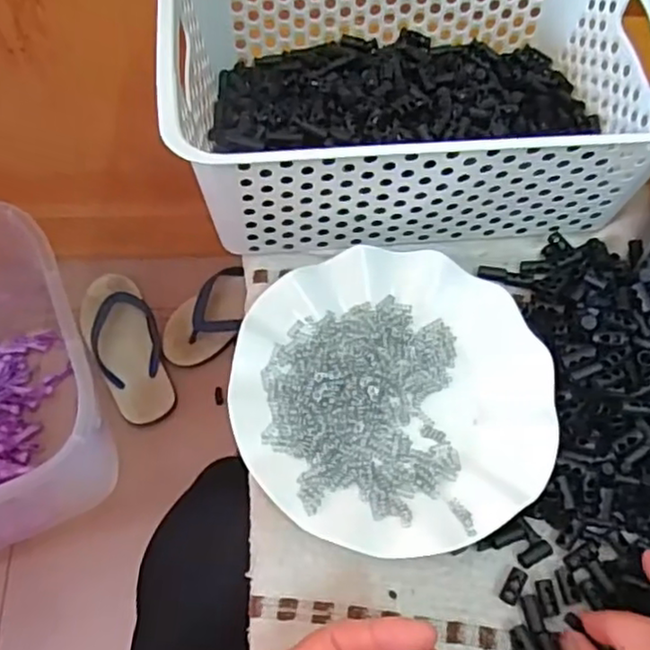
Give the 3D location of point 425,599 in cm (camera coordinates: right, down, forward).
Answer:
(5.3, 14.6, 35.1)

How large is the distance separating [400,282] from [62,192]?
24.29 inches

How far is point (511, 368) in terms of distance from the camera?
398 mm

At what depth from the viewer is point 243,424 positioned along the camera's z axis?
37.1 cm

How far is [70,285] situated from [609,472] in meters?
0.89

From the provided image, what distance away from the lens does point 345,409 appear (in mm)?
386

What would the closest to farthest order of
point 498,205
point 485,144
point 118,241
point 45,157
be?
1. point 485,144
2. point 498,205
3. point 45,157
4. point 118,241

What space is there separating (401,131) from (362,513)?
0.757ft

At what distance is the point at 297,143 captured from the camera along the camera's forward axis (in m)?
0.41

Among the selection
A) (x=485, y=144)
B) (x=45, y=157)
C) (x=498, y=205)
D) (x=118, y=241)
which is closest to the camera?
(x=485, y=144)

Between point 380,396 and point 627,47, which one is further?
point 627,47

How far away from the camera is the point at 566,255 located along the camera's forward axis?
1.427ft

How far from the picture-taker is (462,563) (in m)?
0.36

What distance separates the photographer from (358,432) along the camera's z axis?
1.253ft

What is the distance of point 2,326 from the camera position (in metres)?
0.95

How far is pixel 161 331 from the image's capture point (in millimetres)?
935

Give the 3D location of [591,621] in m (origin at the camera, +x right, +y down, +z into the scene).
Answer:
(0.132, 0.147, 0.327)

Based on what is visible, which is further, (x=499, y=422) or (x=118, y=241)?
(x=118, y=241)

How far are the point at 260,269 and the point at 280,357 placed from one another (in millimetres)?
73

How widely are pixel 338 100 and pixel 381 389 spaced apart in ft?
0.63

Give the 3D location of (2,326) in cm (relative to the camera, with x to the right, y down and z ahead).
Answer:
(-46.4, 0.2, 94.6)

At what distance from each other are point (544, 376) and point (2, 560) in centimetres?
71.2

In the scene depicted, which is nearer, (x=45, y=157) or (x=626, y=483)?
(x=626, y=483)
